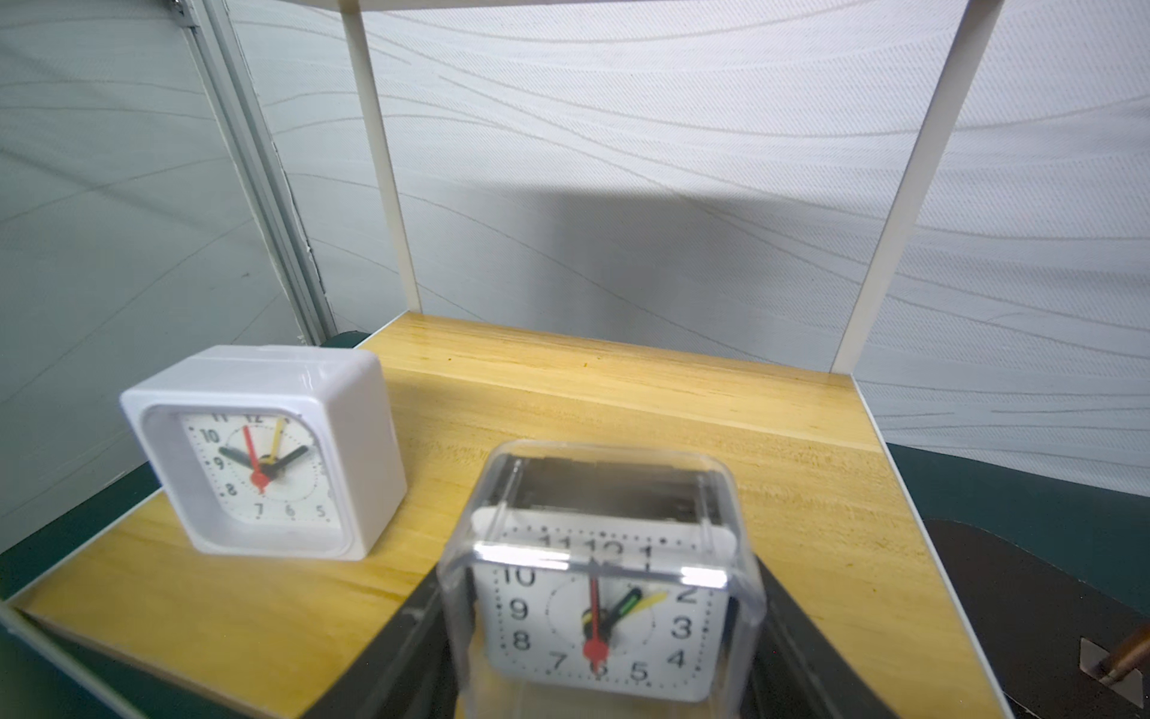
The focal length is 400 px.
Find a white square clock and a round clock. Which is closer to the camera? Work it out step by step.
White square clock: pixel (265, 432), depth ≈ 11.7 cm
Round clock: pixel (604, 600), depth ≈ 7.9 cm
Depths: 7.9 < 11.7
Answer: round clock
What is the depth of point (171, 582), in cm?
12.8
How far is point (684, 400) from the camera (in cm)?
20.5
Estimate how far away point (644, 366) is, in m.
0.228
